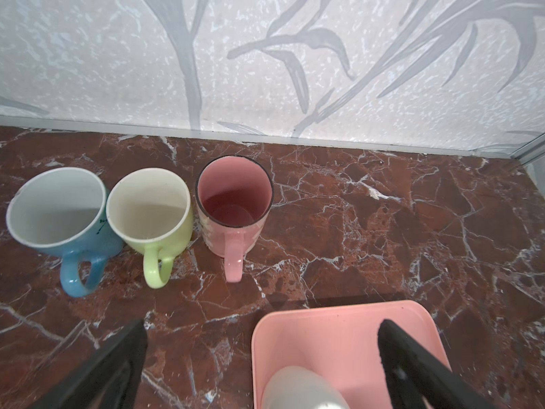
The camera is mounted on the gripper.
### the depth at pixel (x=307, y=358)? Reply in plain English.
Close to 29.6 centimeters.

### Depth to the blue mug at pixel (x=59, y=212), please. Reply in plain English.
Somewhere near 25.6 centimeters.

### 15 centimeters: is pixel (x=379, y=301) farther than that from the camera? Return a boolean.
true

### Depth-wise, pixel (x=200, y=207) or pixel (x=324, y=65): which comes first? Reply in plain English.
Pixel (x=200, y=207) is closer to the camera.

